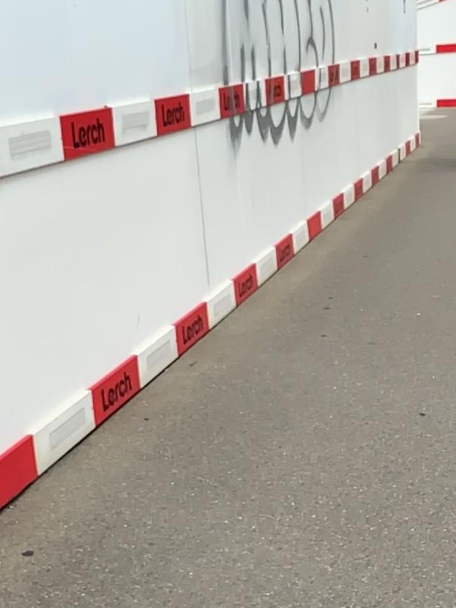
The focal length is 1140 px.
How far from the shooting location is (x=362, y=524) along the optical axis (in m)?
3.26

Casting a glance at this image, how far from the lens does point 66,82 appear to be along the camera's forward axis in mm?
4103

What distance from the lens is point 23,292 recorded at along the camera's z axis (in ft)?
12.2

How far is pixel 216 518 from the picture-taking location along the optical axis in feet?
11.0

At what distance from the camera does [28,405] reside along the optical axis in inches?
147

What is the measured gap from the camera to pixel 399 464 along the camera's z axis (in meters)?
3.70

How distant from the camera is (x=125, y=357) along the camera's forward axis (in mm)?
4570

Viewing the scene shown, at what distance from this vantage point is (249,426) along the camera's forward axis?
414 cm
